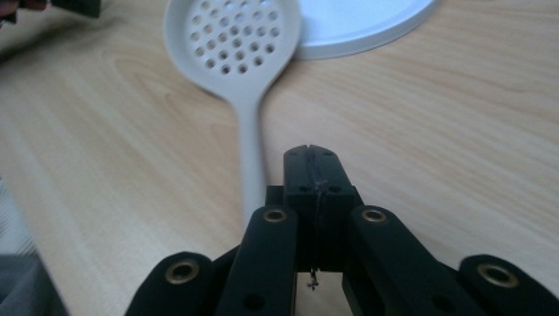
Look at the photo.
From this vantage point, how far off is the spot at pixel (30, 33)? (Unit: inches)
13.3 in
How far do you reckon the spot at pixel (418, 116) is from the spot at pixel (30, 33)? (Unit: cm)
43.1 cm
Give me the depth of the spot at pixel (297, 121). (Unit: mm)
189 mm
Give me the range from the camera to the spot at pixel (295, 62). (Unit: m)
0.224 m
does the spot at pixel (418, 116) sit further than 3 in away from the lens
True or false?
True
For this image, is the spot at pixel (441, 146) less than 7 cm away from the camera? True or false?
False
